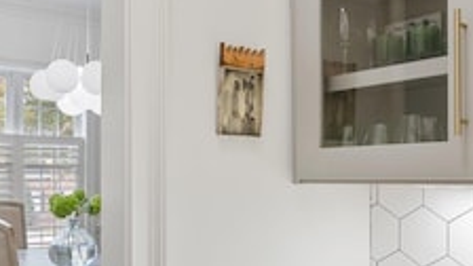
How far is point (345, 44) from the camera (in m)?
1.366
